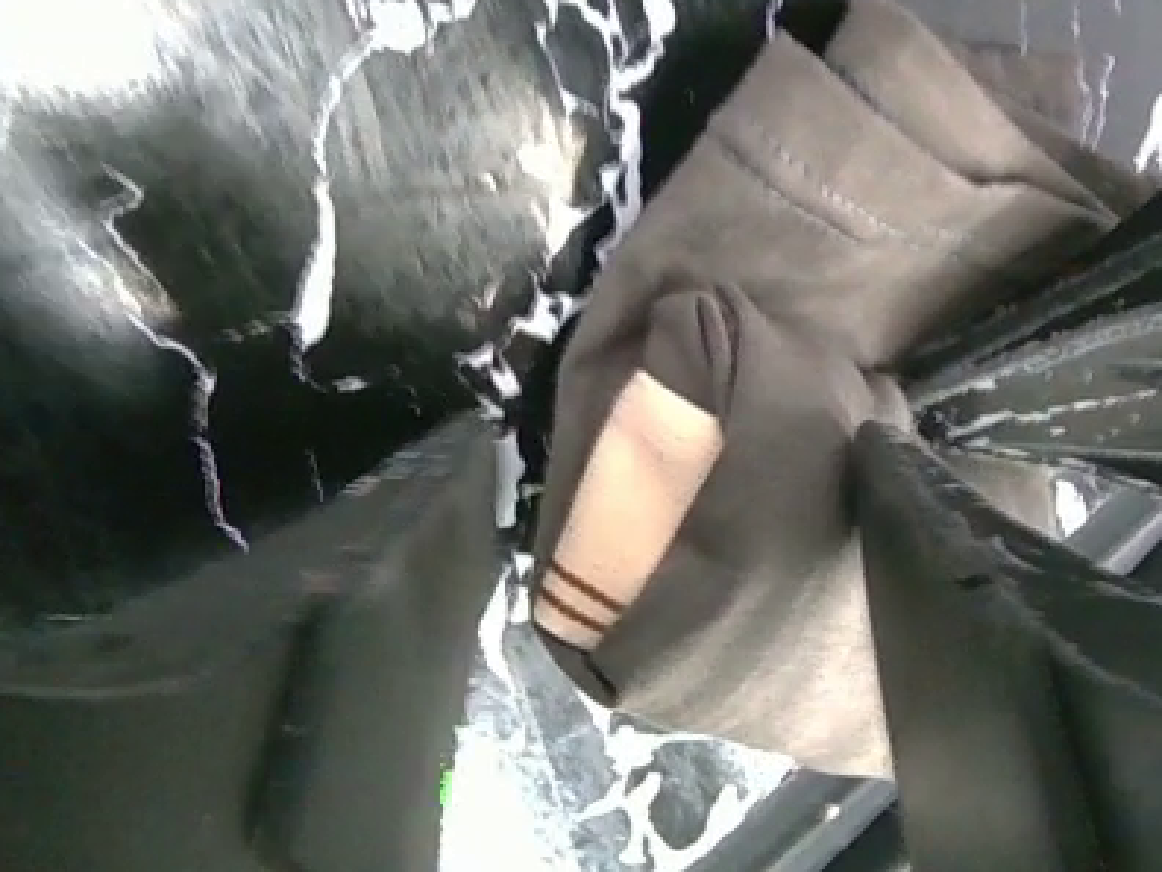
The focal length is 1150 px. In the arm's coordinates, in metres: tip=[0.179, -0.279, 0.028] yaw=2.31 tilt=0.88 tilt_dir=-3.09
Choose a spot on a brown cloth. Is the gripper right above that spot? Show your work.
Brown cloth: at (867, 201)
Spot straight below the gripper: (676, 449)
Error right in the picture ≈ 0.033 m
Error up in the picture ≈ 0.030 m
Picture right, in the arm's axes = (cos(yaw), sin(yaw)) = (cos(2.31), sin(2.31)) = (-0.674, 0.739)
Picture up, in the arm's axes = (-sin(yaw), cos(yaw)) = (-0.739, -0.674)
Move = error right · picture right + error up · picture up = 0.033 · (-0.674, 0.739) + 0.030 · (-0.739, -0.674) = (-0.044, 0.004) m
New position = tip + move = (0.179, -0.279) + (-0.044, 0.004) = (0.135, -0.275) m
Distance to move = √((-0.044)² + 0.004²) = 0.044 m
Lined up (within 0.02 m)? 0.044 ≥ 0.02, so no
